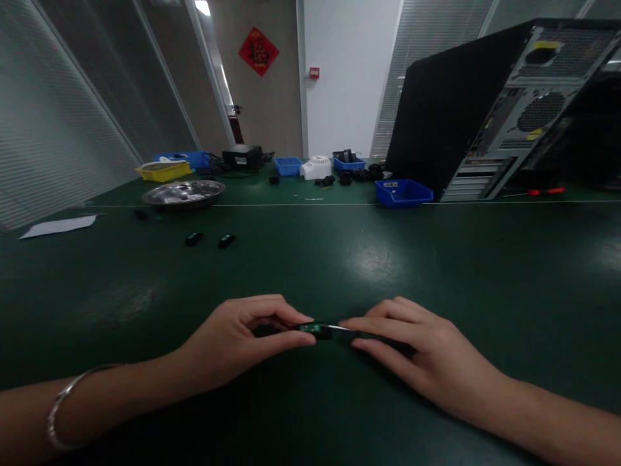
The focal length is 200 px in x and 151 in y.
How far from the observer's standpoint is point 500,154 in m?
0.448

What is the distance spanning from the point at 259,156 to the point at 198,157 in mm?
265

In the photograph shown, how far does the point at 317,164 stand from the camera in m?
0.717

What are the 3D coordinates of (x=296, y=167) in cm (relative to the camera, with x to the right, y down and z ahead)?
(-5.5, -33.8, 76.6)

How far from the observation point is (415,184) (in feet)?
1.871

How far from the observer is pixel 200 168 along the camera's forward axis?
83.5cm

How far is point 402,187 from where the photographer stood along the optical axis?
58.1cm

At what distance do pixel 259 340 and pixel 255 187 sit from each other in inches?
24.42

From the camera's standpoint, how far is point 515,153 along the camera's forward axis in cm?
44.8

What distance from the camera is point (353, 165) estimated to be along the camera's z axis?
0.773 metres

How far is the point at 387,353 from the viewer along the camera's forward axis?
0.189m

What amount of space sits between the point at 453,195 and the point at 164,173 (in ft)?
3.133

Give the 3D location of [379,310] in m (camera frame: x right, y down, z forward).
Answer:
(0.073, 0.107, 0.214)

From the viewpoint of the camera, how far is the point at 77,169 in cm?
166.0

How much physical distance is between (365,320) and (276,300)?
92 mm

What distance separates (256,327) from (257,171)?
78.8cm

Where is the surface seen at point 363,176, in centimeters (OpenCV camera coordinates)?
(19.1, -26.8, 69.8)

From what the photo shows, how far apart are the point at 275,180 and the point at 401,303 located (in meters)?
0.640
